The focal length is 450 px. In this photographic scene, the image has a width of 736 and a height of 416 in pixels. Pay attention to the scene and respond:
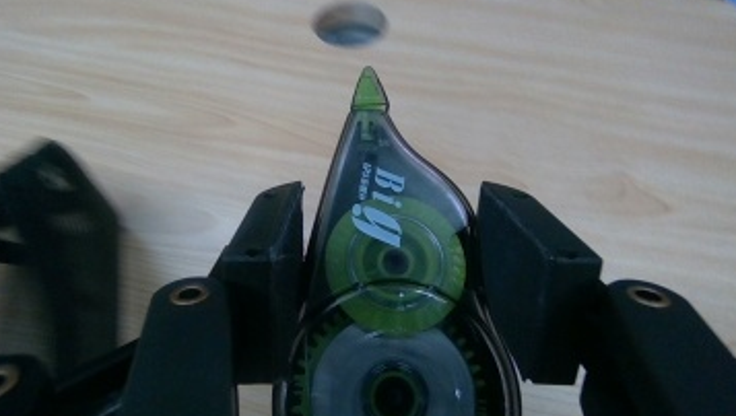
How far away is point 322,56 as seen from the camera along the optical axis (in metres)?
0.283

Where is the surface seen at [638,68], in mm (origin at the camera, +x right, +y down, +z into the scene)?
(162, -84, 275)

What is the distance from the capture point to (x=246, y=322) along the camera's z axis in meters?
0.072

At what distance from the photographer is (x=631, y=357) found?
0.058m

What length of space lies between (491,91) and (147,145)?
0.655 ft

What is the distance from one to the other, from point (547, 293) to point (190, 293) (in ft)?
0.182

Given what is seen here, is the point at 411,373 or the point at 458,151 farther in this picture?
the point at 458,151

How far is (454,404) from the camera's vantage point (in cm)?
7.9

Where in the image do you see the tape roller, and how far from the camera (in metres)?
(388,293), 0.082 metres

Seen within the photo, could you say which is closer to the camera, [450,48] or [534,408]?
[534,408]

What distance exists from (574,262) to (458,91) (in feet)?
0.689

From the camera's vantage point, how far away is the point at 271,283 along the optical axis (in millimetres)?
71

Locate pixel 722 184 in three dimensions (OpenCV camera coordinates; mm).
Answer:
(176, -12, 230)

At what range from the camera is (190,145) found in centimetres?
24.4

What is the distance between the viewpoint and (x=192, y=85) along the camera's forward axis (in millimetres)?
269

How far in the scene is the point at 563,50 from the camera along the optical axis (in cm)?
28.4

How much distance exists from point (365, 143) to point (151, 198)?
173mm

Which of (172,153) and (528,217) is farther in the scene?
(172,153)
